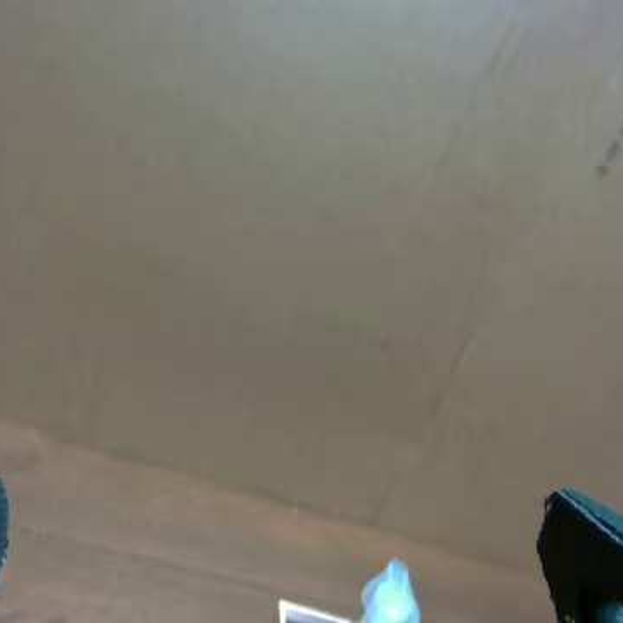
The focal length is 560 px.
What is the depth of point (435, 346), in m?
0.686
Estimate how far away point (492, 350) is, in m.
0.698
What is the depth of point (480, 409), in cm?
72.2
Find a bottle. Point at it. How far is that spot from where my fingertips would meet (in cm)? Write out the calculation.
Where the fingertips would meet: at (266, 512), depth ≈ 9.5 cm
Bottle: at (386, 594), depth ≈ 34.2 cm
Ahead = object depth - fingertip depth = 34.2 - 9.5 = 24.7 cm
Right of the fingertips ≈ 7.1 cm
Down from the fingertips ≈ 13.8 cm
Total distance = √(ahead² + right² + down²) = √(24.7² + 7.1² + 13.8²) = 29.2 cm
